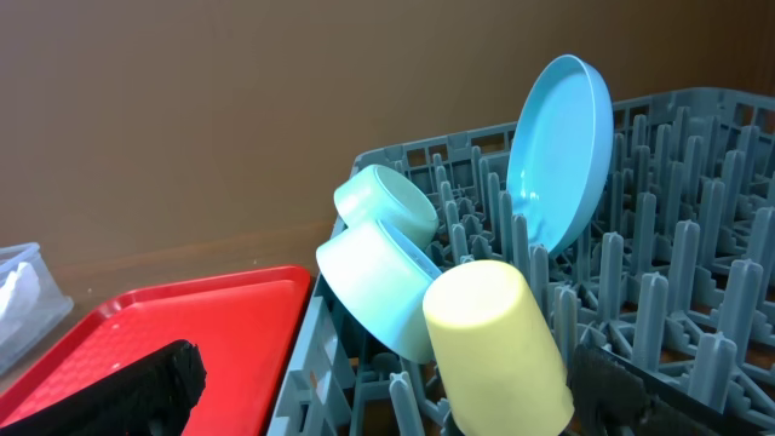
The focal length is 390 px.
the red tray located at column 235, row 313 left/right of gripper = Left.
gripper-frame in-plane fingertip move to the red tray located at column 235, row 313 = Left by 174 millimeters, then down by 219 millimeters.
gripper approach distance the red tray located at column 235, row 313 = 294 millimeters.
